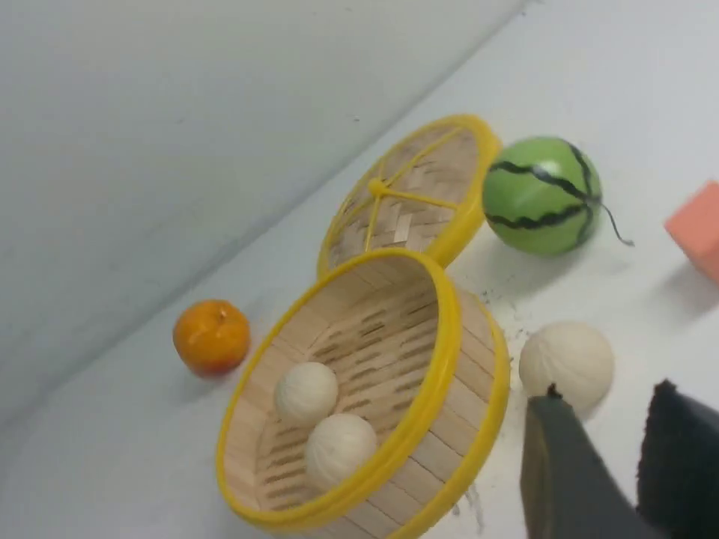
Along the viewing direction, how far away is the surface at x=12, y=31? Reply in plain English. About 0.733 metres from the camera.
Along the viewing direction, how far away is the surface at x=85, y=401? Reply in plain English. About 1.037 metres from the camera.
Along the viewing direction, how far away is the surface at x=443, y=133? Reply in plain English. About 0.653 metres from the camera.
Along the viewing direction, how far away is the surface at x=256, y=49? Reply in plain English. About 0.762 metres from the camera.
Along the viewing direction, how far away is the surface at x=151, y=203? Reply in plain English. About 0.893 metres from the camera.
Along the viewing direction, how far away is the surface at x=109, y=516? Reply in plain English. About 0.731 metres from the camera.
